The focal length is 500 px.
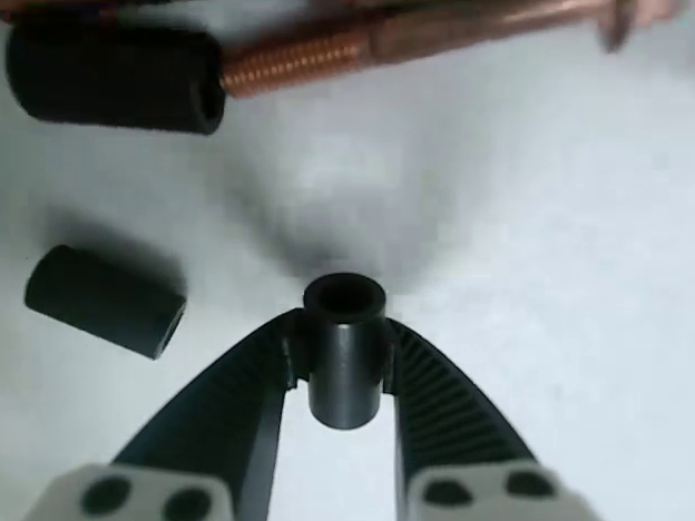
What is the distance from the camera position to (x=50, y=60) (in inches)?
3.75

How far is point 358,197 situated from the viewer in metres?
0.122

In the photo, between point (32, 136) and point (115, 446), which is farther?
point (115, 446)

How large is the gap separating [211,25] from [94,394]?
0.127 m

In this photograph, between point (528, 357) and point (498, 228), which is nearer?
point (498, 228)

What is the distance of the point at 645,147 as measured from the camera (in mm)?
107

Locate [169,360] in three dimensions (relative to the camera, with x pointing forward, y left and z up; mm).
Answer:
(158, 55, -31)

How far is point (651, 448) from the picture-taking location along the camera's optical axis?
0.511ft

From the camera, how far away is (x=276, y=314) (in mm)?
144

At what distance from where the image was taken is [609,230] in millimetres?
119

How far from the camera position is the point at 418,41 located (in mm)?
91

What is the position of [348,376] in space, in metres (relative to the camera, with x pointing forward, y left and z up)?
(0.119, 0.000, -0.028)

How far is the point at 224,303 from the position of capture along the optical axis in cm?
14.4

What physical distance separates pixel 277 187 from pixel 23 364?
0.362 feet

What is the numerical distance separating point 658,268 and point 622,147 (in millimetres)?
35

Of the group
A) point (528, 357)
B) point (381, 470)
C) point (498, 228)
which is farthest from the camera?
point (381, 470)

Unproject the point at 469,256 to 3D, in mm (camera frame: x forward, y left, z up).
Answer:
(127, -31, 1)

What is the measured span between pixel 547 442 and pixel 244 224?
0.116m

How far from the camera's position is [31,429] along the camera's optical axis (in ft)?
0.596

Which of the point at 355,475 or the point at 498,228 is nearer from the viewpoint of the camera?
the point at 498,228

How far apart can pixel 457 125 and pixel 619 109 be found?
3.3 cm

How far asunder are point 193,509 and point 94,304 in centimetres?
7.5

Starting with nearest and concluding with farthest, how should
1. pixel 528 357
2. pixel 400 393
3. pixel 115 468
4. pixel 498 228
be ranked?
pixel 115 468, pixel 400 393, pixel 498 228, pixel 528 357
